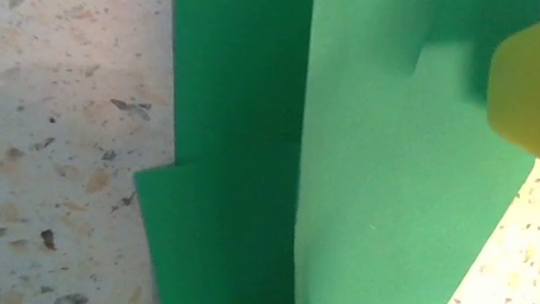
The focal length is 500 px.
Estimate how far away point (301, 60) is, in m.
0.097
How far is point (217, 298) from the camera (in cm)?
9.5
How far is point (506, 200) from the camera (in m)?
0.125
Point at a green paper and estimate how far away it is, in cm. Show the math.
Position in the image: (216, 212)
Endpoints: (155, 269), (292, 239)
Size in the image = √((292 - 155)² + (269 - 239)²) = 140 px
Physical size ≈ 2.7 cm
Depth = focal length × physical size / size in the image = 500 × 2.7 / 140 = 9.6 cm
